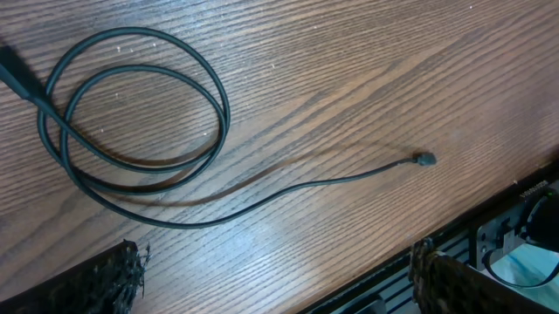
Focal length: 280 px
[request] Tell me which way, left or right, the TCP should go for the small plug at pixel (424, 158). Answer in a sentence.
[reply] That's right.
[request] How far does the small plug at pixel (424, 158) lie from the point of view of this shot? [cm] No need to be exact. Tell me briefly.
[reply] 28 centimetres from the camera.
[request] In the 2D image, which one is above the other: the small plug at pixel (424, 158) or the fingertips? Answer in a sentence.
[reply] The small plug at pixel (424, 158) appears above the fingertips in the 2D image.
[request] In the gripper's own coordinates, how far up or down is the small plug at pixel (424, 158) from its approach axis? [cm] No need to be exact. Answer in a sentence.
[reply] Go 5 centimetres down.
